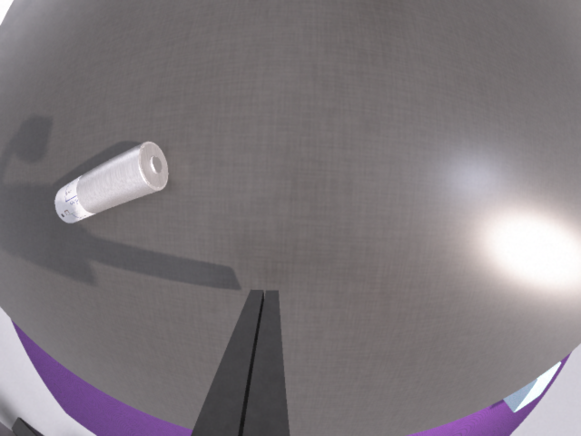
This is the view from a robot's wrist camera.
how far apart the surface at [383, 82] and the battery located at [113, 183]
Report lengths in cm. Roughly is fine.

12

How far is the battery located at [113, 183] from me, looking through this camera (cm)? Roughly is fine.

7

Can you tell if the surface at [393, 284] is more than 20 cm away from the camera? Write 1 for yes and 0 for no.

0

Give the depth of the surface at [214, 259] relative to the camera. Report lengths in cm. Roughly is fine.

10

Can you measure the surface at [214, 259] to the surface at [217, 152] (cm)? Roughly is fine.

5

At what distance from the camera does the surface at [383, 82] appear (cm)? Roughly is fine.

8

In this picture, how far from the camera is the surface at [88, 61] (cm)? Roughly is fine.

8

